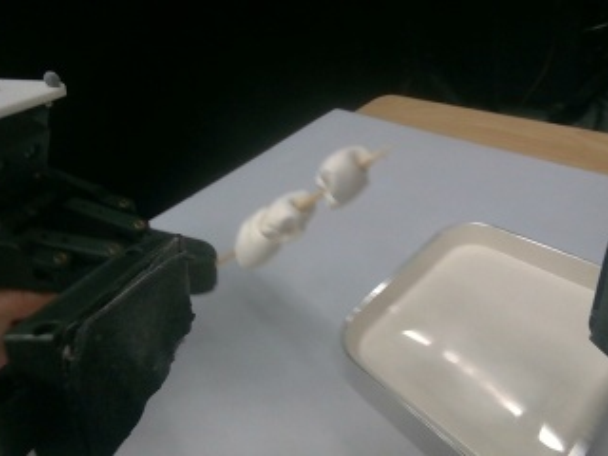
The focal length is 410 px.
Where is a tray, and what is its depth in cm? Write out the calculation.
Pixel: (466, 331)
Opposite edges: (411, 258), (599, 421)
Apparent size = √((599 - 411)² + (421 - 258)²) = 249 px
Physical size ≈ 15.3 cm
Distance from the camera = focal length × physical size / apparent size = 410 × 15.3 / 249 = 25.2 cm
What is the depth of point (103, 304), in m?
0.061
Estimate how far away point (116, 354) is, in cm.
6.3
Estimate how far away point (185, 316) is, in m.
0.086
